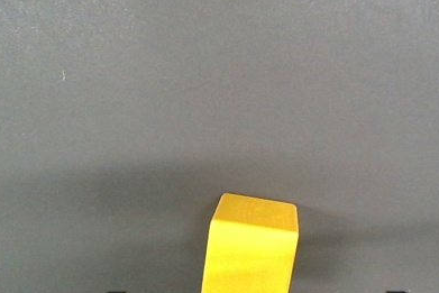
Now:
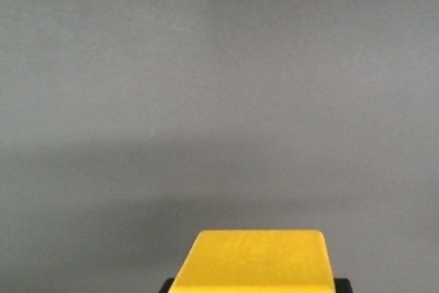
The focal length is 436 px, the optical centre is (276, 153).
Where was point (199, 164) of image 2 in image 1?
[124, 115]
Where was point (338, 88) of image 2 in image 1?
[305, 0]
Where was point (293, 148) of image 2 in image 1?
[249, 88]
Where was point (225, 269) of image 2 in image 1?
moved
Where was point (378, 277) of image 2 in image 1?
[375, 264]
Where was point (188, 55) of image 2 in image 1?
out of view
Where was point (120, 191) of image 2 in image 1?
[22, 156]
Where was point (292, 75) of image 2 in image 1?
out of view
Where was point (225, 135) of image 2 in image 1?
[155, 73]
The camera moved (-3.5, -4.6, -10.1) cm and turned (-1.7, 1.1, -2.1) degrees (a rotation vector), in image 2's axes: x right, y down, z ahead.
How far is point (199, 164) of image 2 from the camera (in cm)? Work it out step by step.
Match in image 1: (124, 115)
Lens distortion: small
With the camera's turn undone = (124, 115) rotated by (1.7, -1.1, 2.1) degrees = (116, 96)
Parallax in x = 116 - 199 = -83 px
Pixels from centre = 116 - 276 = -160 px
Depth = (focal length × move right - pixels from centre × move ahead) / parallax = (436 × (-3.5) - (-160) × (-10.1)) / (-83) = (-1526 - 1616) / (-83) = -3142 / (-83) = 37.9 cm
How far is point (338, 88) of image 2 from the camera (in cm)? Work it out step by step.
Match in image 1: (305, 0)
Lens distortion: small
With the camera's turn undone = (305, 0) rotated by (1.7, -1.1, 2.1) degrees = (303, -13)
Parallax in y = -13 - 88 = -101 px
Pixels from centre = -13 - 153 = -166 px
Depth = (focal length × move down - pixels from centre × move ahead) / parallax = (436 × (-4.6) - (-166) × (-10.1)) / (-101) = (-2005.6 - 1676.6) / (-101) = -3682.2 / (-101) = 36.5 cm
